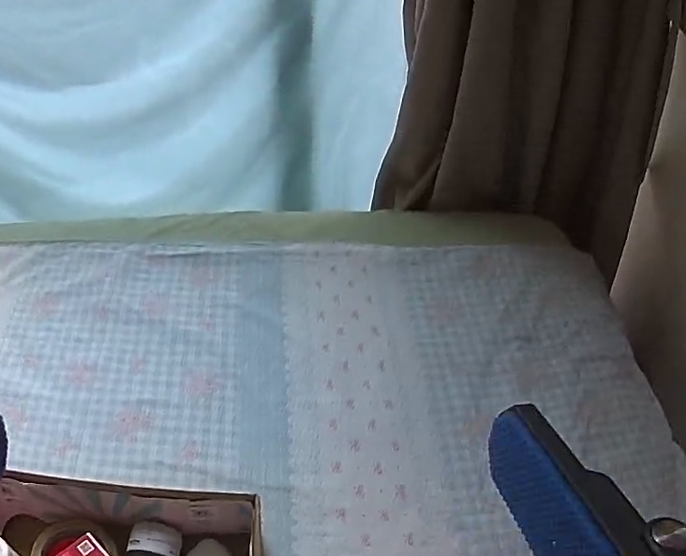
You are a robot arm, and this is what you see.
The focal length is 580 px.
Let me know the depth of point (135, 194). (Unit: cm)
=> Around 117.7 centimetres.
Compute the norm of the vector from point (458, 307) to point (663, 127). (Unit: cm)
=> 51.0 centimetres
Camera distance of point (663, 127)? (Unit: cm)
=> Depth: 88.9 centimetres.
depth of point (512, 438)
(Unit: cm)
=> Its depth is about 11.4 centimetres.
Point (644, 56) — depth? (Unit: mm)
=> Approximately 801 millimetres.
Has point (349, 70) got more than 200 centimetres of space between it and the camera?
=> no
